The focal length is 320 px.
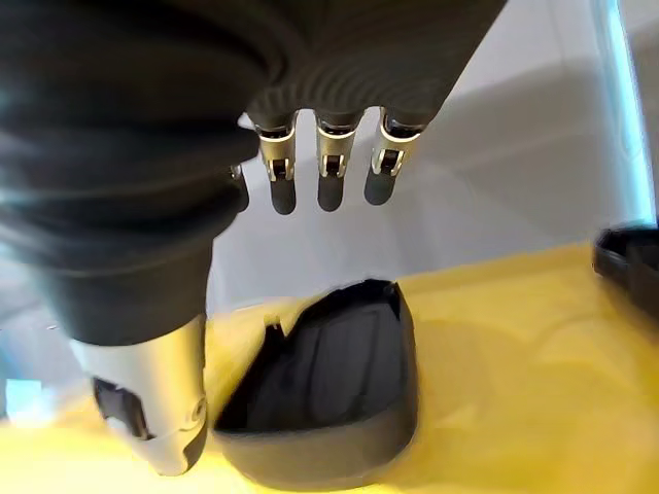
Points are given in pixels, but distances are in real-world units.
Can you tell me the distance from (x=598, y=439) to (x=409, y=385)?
107mm

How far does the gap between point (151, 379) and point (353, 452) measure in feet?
0.527

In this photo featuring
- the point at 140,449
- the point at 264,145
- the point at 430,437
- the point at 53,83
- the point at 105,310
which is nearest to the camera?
the point at 53,83

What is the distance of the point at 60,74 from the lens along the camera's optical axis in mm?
41

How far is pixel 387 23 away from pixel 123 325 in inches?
3.10

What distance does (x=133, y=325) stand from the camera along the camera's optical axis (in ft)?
0.225

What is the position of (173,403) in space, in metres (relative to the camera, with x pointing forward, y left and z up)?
(0.084, 0.036, -0.036)

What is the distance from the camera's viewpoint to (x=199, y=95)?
0.052 metres

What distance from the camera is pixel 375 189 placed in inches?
7.14

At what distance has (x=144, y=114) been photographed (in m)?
0.048

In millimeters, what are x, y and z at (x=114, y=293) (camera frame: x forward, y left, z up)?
(63, 38, -6)

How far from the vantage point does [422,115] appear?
118mm

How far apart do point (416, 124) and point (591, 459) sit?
0.205m

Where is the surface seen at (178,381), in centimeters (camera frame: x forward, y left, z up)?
(8.2, 3.4, -3.0)

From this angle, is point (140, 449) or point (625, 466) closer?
point (140, 449)

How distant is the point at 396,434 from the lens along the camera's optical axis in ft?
0.672

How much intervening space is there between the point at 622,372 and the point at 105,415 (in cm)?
29.2

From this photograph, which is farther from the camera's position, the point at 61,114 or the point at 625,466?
the point at 625,466

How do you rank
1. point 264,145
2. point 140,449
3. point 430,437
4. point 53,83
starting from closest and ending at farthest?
point 53,83
point 140,449
point 264,145
point 430,437

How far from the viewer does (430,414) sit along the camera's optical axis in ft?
0.758

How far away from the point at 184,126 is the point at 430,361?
26.9cm

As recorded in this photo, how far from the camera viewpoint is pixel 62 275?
0.192 feet

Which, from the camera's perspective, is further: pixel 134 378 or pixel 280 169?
pixel 280 169
